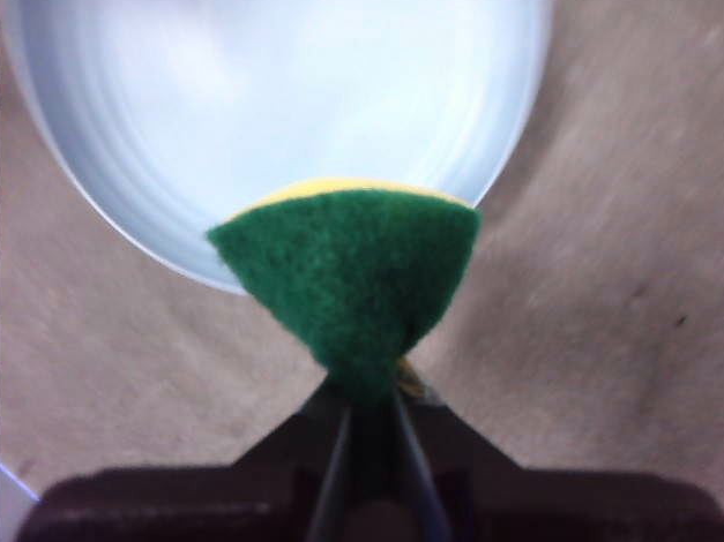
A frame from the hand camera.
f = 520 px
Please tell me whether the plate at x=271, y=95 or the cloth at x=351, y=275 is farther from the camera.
It's the plate.
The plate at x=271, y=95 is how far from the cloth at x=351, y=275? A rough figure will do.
roughly 22 cm
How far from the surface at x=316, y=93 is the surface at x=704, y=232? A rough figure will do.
approx 22 cm
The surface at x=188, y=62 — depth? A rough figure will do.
About 29 cm.
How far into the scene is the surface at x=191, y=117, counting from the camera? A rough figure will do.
I'd estimate 29 cm.
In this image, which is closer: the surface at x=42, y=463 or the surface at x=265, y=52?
The surface at x=42, y=463.
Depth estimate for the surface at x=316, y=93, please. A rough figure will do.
I'd estimate 29 cm.
